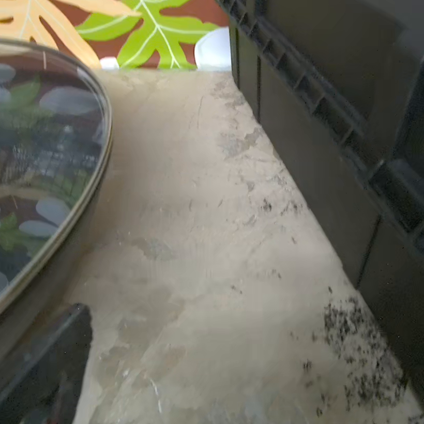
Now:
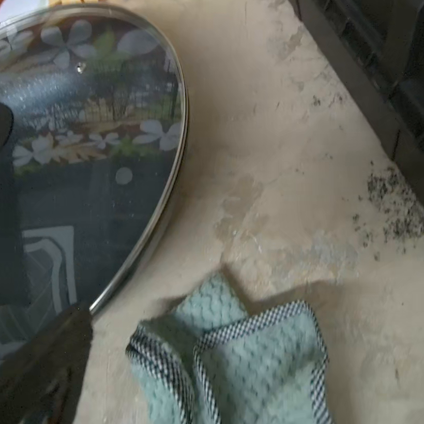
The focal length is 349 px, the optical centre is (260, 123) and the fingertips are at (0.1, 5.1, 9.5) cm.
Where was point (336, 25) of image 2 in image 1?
[307, 103]
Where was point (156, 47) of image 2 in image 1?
[90, 112]
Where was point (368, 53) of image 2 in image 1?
[346, 130]
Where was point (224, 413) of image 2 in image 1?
out of view
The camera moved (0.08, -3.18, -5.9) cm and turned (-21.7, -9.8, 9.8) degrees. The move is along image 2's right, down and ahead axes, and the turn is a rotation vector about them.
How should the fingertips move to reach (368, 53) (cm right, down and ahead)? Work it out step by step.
Same point in image 1: (346, 130)
Lens distortion: small
Corrected for the turn = (346, 130) rotated by (21.7, 9.8, -9.8) degrees = (411, -35)
Shift in y = -35 - 53 = -88 px
Pixels from centre = -35 - 123 = -158 px
Depth = (focal length * move down - pixels from centre * move ahead) / shift = (349 * (-3.18) - (-158) * (-5.9)) / (-88) = (-1109.82 - 932.2) / (-88) = -2042.02 / (-88) = 23.2 cm
Right of the camera: about 7.2 cm
Down from the camera: about -4.4 cm
From the fingertips = (right, down, depth) - fingertips = (7.2, -4.4, 23.2) - (0.1, 5.1, 9.5) = (7.1, -9.5, 13.7) cm
Would closing now pinch that exact spot? no
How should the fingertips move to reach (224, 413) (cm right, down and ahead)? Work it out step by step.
Same point in image 1: out of view, so can't triangulate
Depth by eye: about 22.7 cm
Right of the camera: about -2.4 cm
Down from the camera: about 17.6 cm
From the fingertips = (right, down, depth) - fingertips = (-2.4, 17.6, 22.7) - (0.1, 5.1, 9.5) = (-2.5, 12.5, 13.2) cm
Would closing now pinch that exact spot? no
